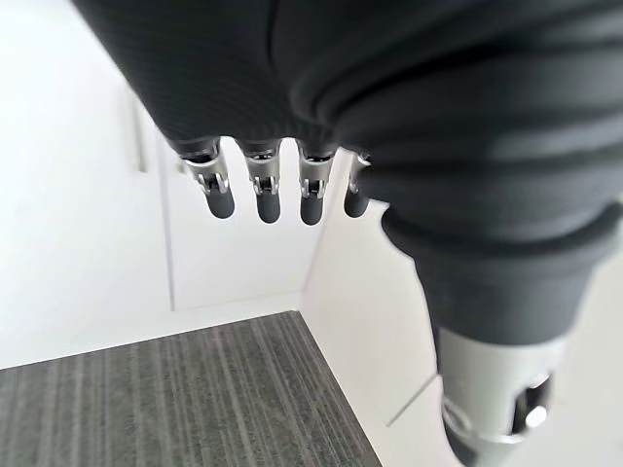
Question: Find the depth of the spot at pixel (59,115).
a) 42.0 centimetres b) 62.0 centimetres
Answer: a

Question: Give the 3D distance separating the spot at pixel (300,270) and the spot at pixel (270,179).
a) 303.0 centimetres b) 117.6 centimetres c) 188.8 centimetres d) 73.3 centimetres
Answer: d

Question: Is the spot at pixel (389,135) or is the spot at pixel (308,171) the farther one from the camera?
a) the spot at pixel (389,135) b) the spot at pixel (308,171)
Answer: b

Question: Find the difference in distance from the camera, the spot at pixel (195,449) versus the spot at pixel (270,179).
a) 91.1 centimetres b) 403.2 centimetres c) 43.3 centimetres d) 191.7 centimetres
Answer: c

Question: Depth to the spot at pixel (521,75), please.
a) 4.1 centimetres b) 2.4 centimetres c) 7.0 centimetres d) 12.0 centimetres
Answer: a

Question: Taking depth into account, what's the distance between the spot at pixel (195,449) and the spot at pixel (308,171)?
a) 66.2 centimetres b) 30.9 centimetres
Answer: a

Question: Let me know the depth of the spot at pixel (300,270).
a) 89.0 centimetres b) 191.0 centimetres
Answer: a

